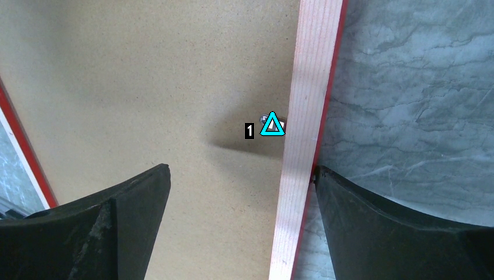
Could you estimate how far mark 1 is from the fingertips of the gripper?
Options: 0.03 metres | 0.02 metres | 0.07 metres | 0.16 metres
0.03 metres
